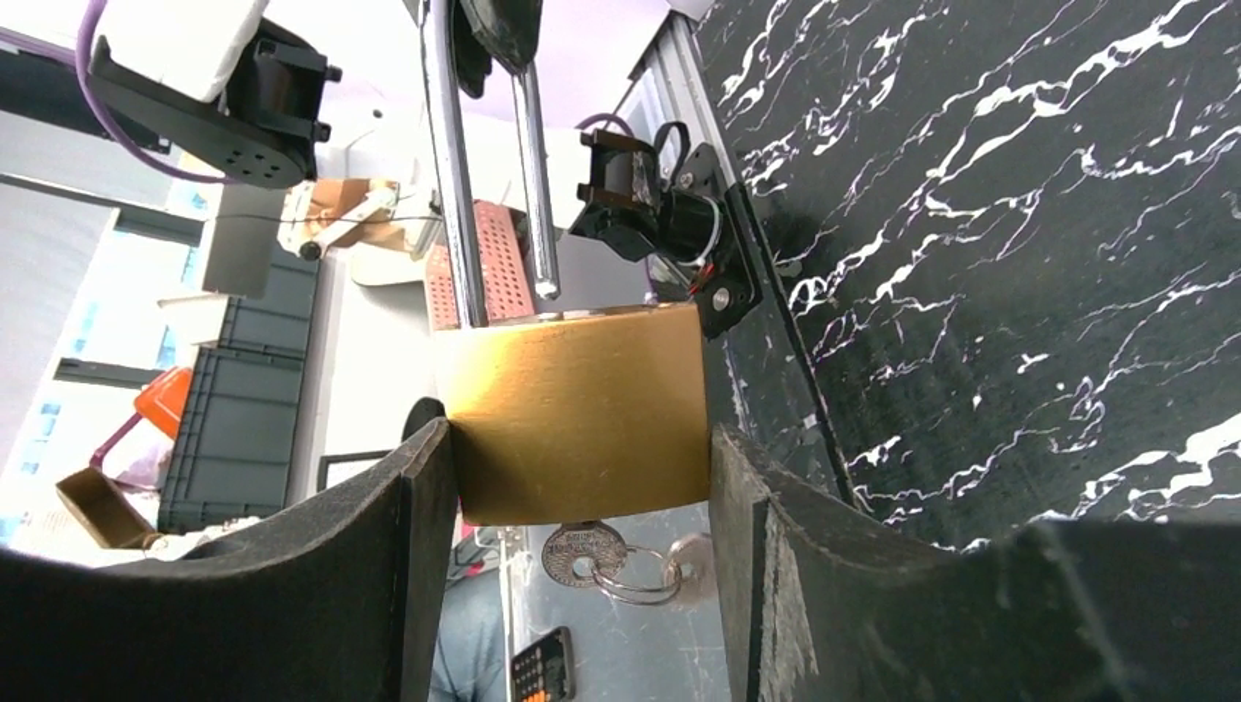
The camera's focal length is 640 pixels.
How much jaw opening does the padlock require?
Options: 5cm | 3cm
5cm
